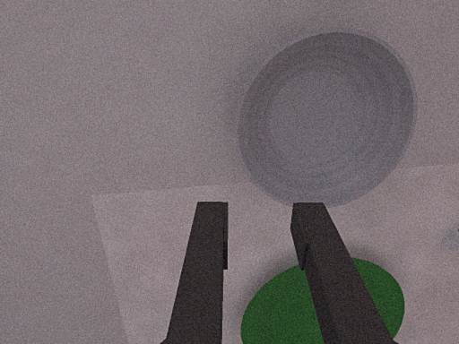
Question: For alignment with the plate located at (295,312), would you move the gripper left or right? Format: JSON
Answer: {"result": "right"}

Question: In the end effector's frame, what displacement reaches the plug located at (452,240), in centimetres? A rough figure will do. Format: JSON Use signs: + is left and up and forward.
Answer: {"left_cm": -22, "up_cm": -16, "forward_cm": 18}

Question: How much should the claw move across and up or down to aim at point (102,43), in centimetres? A rough figure will do. Format: JSON Use signs: + is left and up.
Answer: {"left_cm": 11, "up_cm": 3}

Question: how should u move the fingers to reach point (172,281) (side, height, depth)
(in centimetres) A rough figure will do. Format: JSON Use signs: + is left and up and forward.
Answer: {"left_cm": 7, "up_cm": -20, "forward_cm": 16}

Question: Sideways distance, fingertips to the bowl located at (325,117), in centimetres? A rough figure will do. Format: JSON Use signs: + is left.
Answer: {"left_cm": -7}

Question: what's the forward distance to the plate located at (295,312) from the fingertips along the tool axis
(in centimetres) A rough figure will do. Format: JSON
Answer: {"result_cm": 16}

Question: From the tips of the fingers, how far is it to point (437,160), in centimetres? A rough figure will do. Format: JSON
Answer: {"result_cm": 28}

Question: How far should I advance the hand so its fingertips are level with the bowl located at (325,117), in centimetres? A rough figure will do. Format: JSON
Answer: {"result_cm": 19}

